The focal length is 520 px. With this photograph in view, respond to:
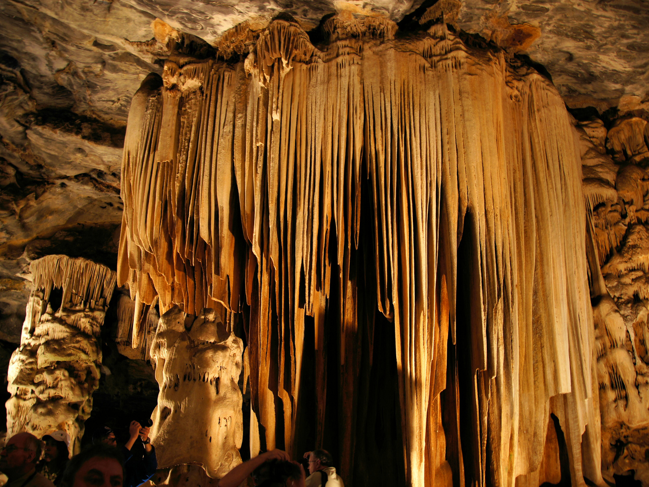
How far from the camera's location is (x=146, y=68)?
13.1 ft

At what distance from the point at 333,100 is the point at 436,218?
971mm

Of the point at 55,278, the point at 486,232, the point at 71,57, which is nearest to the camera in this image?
the point at 486,232

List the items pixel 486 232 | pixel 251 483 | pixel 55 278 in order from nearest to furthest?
pixel 251 483, pixel 486 232, pixel 55 278

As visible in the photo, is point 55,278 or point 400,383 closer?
point 400,383

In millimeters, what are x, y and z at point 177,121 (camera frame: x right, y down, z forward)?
(-1028, -851, 3581)

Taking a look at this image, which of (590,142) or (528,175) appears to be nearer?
(528,175)

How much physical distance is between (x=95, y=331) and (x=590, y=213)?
5582 mm

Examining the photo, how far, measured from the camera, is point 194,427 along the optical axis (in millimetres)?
2551

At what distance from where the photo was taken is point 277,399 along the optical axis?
12.1ft

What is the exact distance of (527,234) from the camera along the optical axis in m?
3.50

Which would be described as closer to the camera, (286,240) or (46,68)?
(286,240)

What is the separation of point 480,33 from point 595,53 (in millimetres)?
926

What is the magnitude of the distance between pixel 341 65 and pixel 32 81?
8.52ft

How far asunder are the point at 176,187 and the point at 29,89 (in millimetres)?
1806

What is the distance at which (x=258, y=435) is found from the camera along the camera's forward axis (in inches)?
145

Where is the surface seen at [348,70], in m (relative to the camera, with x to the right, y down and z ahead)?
(0.15, -1.09, 3.25)

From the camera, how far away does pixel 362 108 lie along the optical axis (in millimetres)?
3213

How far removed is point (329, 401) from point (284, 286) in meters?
1.10

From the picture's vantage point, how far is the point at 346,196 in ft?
10.7

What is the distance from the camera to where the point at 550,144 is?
375 cm

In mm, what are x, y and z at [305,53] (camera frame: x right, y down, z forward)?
(-120, -1215, 3295)

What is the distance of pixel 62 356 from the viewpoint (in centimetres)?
584
